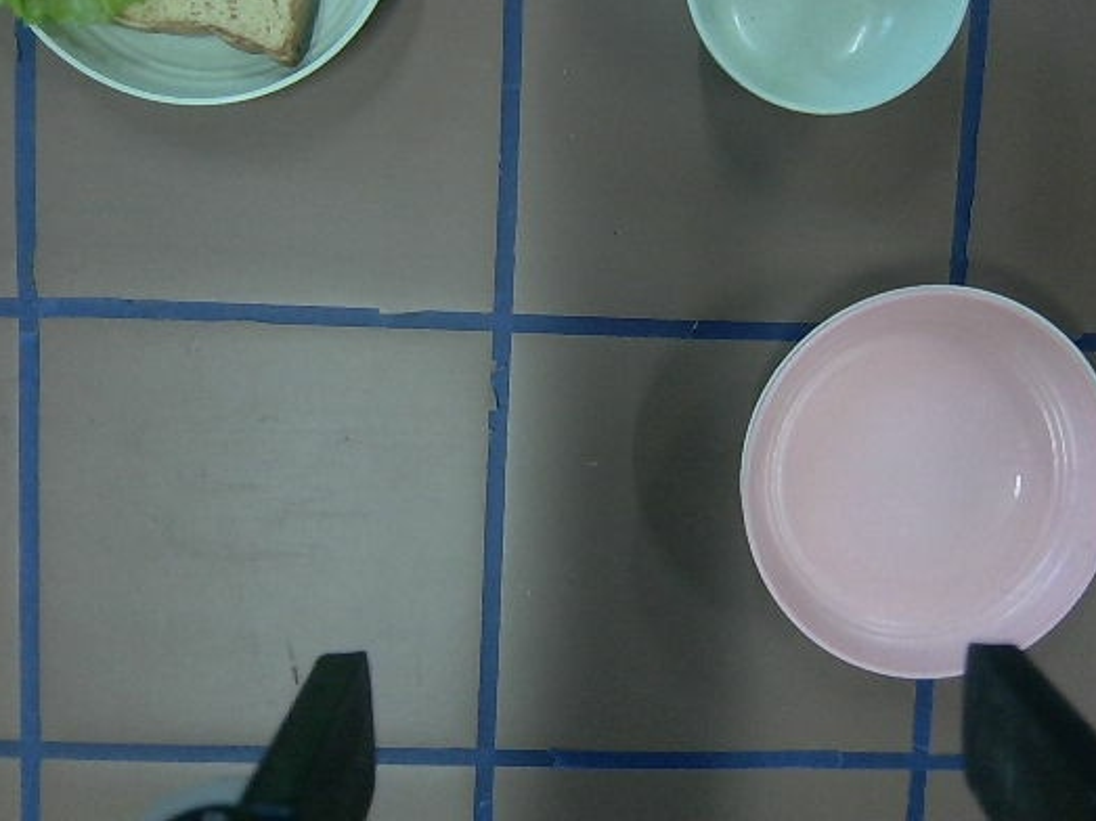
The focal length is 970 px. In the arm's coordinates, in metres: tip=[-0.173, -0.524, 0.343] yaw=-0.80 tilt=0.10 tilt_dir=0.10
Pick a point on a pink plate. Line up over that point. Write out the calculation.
Pink plate: pixel (931, 453)
Spot straight below the gripper: (574, 406)
Error right in the picture ≈ 0.191 m
Error up in the picture ≈ -0.030 m
Picture right, in the arm's axes = (cos(yaw), sin(yaw)) = (cos(-0.80), sin(-0.80)) = (0.697, -0.717)
Picture up, in the arm's axes = (-sin(yaw), cos(yaw)) = (0.717, 0.697)
Move = error right × picture right + error up × picture up = 0.191 × (0.697, -0.717) + (-0.030) × (0.717, 0.697) = (0.112, -0.158) m
Target = tip + move = (-0.173, -0.524) + (0.112, -0.158) = (-0.061, -0.682) m
Distance to move = √(0.112² + (-0.158)²) = 0.194 m
Lined up before moving (within 0.02 m)? 0.194 ≥ 0.02, so no
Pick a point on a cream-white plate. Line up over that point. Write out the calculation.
Cream-white plate: pixel (164, 68)
Spot straight below the gripper: (574, 406)
Error right in the picture ≈ -0.201 m
Error up in the picture ≈ 0.177 m
Picture right, in the arm's axes = (cos(yaw), sin(yaw)) = (cos(-0.80), sin(-0.80)) = (0.697, -0.717)
Picture up, in the arm's axes = (-sin(yaw), cos(yaw)) = (0.717, 0.697)
Move = error right × picture right + error up × picture up = -0.201 × (0.697, -0.717) + 0.177 × (0.717, 0.697) = (-0.013, 0.267) m
Target = tip + move = (-0.173, -0.524) + (-0.013, 0.267) = (-0.186, -0.257) m
Distance to move = √((-0.013)² + 0.267²) = 0.267 m
Lined up before moving (within 0.02 m)? 0.267 ≥ 0.02, so no
